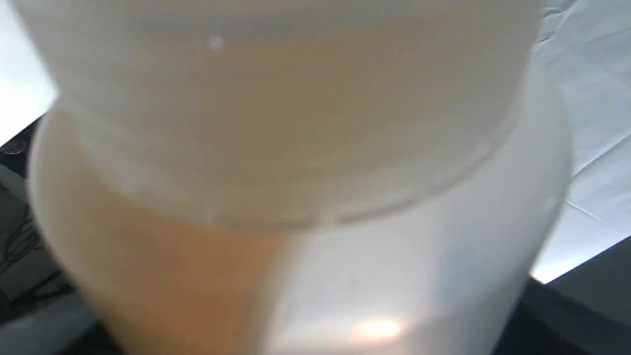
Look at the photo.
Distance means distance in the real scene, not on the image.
As the crow flies, pixel 22,134 to pixel 31,94 is 4.0 centimetres.
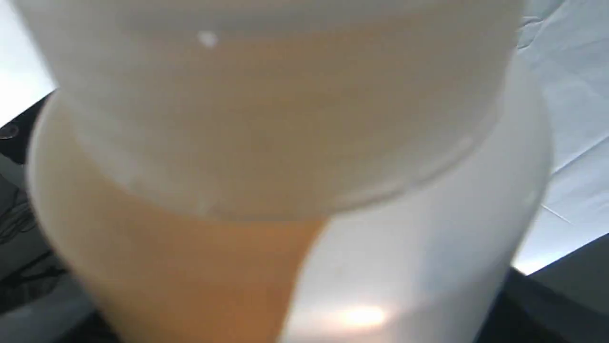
As the crow flies, pixel 10,14 to pixel 22,43 is 3.1 centimetres.
